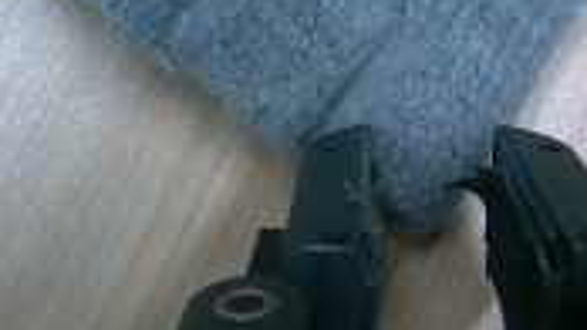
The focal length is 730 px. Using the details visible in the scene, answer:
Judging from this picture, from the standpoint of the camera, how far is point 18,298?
106 mm

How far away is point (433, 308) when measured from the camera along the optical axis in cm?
10.8

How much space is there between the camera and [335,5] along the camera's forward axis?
0.322ft

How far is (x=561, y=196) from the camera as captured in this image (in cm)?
8.0

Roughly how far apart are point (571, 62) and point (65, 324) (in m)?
0.09

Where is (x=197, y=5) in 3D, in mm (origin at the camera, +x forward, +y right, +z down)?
(110, -13, -23)

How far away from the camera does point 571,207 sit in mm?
78

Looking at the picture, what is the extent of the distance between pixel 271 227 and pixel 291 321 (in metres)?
0.04

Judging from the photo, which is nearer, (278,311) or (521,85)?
(278,311)

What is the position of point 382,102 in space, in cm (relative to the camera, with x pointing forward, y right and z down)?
(9.8, 1.2, -0.8)

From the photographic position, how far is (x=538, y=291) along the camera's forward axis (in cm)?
7.7

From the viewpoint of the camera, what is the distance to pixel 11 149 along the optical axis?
10.9 cm

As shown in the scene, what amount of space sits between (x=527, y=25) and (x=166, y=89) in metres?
0.06

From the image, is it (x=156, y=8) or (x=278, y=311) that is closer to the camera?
(x=278, y=311)

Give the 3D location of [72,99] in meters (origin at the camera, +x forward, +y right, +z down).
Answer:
(0.110, -0.031, -0.009)

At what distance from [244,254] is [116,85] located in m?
0.03

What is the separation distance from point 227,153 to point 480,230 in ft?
0.13

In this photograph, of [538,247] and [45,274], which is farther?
[45,274]

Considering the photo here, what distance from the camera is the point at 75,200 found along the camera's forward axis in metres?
0.11

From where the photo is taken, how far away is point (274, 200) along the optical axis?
0.358 feet
